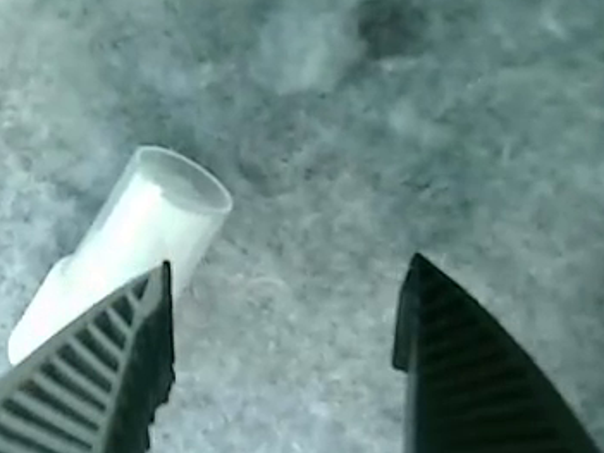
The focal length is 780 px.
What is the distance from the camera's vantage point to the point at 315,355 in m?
0.14

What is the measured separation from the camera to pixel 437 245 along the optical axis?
0.13m

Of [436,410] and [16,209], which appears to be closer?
[436,410]

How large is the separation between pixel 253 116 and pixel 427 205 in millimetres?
32

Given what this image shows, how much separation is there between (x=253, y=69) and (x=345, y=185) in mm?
24

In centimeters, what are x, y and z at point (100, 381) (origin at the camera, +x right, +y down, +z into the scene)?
(-2.7, 2.0, 10.2)

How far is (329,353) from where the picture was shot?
140 millimetres

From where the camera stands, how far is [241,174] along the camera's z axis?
0.421 feet

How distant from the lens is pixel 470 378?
0.336 ft

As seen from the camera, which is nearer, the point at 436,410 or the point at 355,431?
the point at 436,410

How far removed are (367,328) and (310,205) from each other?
0.081 feet

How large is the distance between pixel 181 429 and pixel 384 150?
67 mm

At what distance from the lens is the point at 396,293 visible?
135mm

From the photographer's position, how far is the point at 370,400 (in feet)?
0.47

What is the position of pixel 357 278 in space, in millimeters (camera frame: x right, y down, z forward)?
(9, 9, 134)

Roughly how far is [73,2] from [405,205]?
63 millimetres

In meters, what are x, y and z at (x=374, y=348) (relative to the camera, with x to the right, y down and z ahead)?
(0.013, 0.022, 0.139)

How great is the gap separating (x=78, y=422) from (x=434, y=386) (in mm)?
45

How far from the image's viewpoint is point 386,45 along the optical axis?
0.12 metres

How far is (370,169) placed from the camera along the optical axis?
127mm
